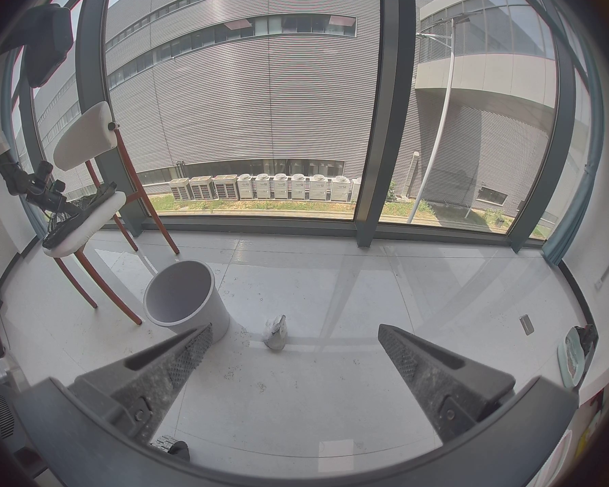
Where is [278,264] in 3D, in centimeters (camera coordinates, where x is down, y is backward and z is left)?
(9.8, -80.9, 11.9)

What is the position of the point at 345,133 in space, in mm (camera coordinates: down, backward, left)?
(-486, -699, -184)

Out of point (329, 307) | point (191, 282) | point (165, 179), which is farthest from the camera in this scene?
point (165, 179)

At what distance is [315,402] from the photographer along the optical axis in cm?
41.3

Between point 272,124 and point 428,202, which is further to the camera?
point 428,202

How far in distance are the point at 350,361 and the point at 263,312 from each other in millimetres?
353

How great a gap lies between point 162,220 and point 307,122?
106.2 centimetres

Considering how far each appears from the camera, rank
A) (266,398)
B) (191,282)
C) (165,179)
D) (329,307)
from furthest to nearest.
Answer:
(165,179)
(329,307)
(191,282)
(266,398)

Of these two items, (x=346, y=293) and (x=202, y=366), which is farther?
(x=346, y=293)

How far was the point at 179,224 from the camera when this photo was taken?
36.82 inches

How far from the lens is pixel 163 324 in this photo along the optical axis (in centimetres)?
34.0

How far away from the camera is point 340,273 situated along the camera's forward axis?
786 mm

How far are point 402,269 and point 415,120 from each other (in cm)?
69.9

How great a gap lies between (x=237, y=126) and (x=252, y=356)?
92.5 centimetres

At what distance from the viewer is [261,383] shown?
0.447 m

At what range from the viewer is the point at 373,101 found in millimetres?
598

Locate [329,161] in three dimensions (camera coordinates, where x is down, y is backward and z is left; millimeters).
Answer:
(-387, -787, -120)

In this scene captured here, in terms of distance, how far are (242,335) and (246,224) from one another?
1.913 feet

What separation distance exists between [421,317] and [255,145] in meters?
1.042

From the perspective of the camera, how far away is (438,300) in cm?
67.5

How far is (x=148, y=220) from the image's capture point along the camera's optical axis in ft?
3.069

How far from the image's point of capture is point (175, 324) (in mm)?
352

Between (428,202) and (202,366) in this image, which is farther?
(428,202)
